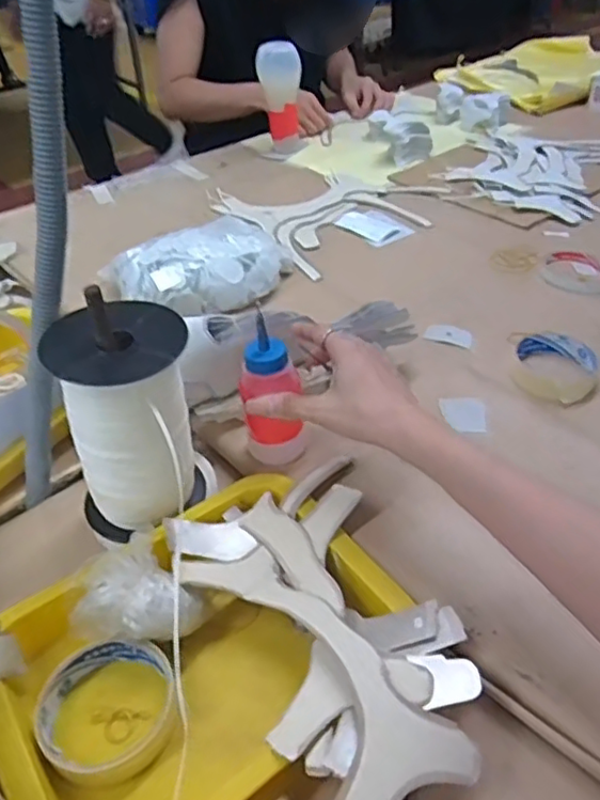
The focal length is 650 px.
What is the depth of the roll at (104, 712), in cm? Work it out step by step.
Edge pixels: (107, 640), (106, 786)
Actual size ~ 9.4 cm
Size in pixels = sqrt((107 - 106)**2 + (786 - 640)**2) = 146 px
Depth = focal length * actual size / size in pixels = 650 * 9.4 / 146 = 41.8 cm
